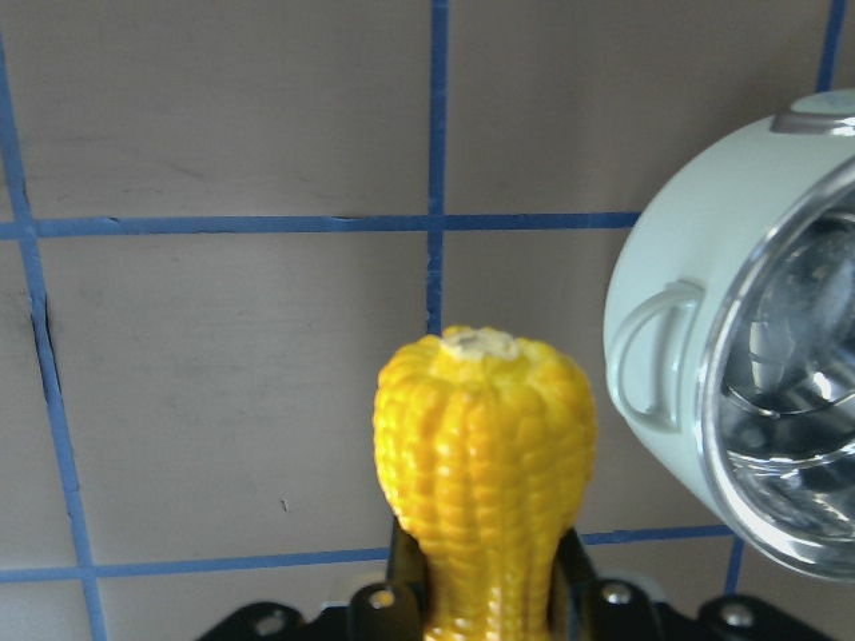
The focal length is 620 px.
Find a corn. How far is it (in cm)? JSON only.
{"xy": [485, 428], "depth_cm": 12.1}
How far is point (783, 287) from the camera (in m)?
0.372
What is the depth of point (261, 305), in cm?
38.5
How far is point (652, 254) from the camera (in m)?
0.339
